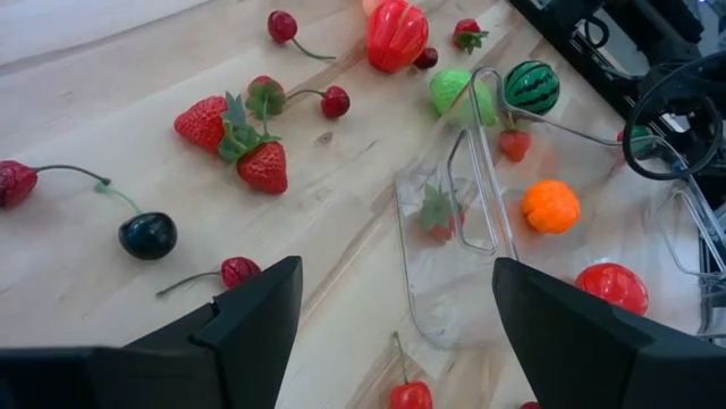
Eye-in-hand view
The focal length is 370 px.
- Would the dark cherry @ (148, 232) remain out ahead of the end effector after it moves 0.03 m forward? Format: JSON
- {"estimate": true}
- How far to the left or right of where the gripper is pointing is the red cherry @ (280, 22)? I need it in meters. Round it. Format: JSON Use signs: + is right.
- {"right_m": -0.08}
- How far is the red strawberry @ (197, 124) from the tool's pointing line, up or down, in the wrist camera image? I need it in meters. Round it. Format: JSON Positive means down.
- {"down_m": -0.03}
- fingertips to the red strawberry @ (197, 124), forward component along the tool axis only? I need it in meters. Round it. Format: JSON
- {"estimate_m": 0.12}
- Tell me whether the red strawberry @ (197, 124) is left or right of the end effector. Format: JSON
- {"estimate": "left"}
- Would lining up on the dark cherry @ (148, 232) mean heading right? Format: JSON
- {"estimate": false}
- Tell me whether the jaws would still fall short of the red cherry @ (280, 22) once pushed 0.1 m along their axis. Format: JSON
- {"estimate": true}
